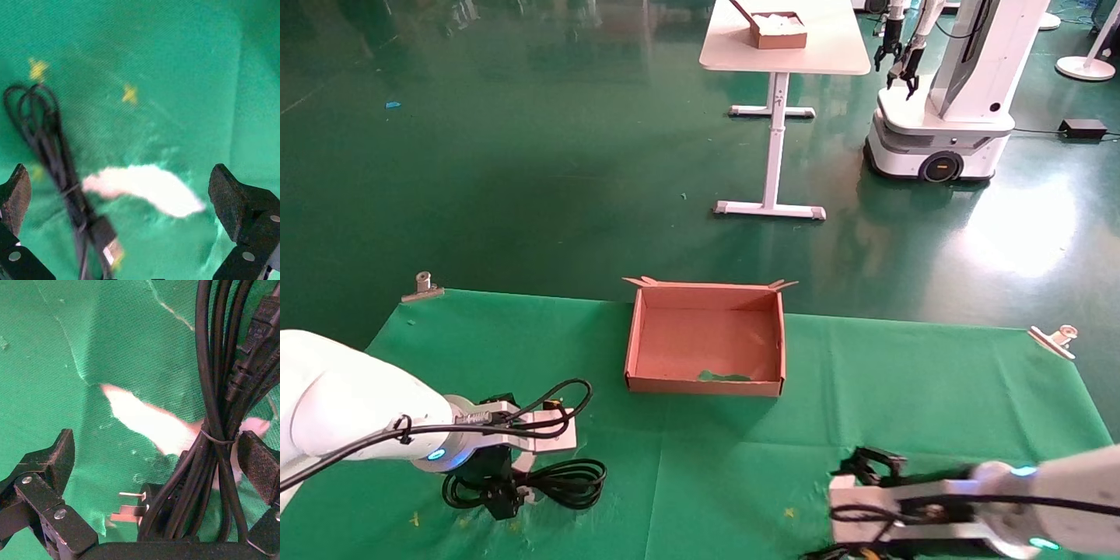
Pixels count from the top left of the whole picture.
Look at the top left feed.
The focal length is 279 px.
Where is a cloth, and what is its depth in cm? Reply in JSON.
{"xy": [143, 188], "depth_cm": 21.3}
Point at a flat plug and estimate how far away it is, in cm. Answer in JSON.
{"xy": [61, 171], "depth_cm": 19.5}
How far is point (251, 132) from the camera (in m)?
0.237
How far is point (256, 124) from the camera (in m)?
0.238
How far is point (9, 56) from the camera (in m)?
0.181
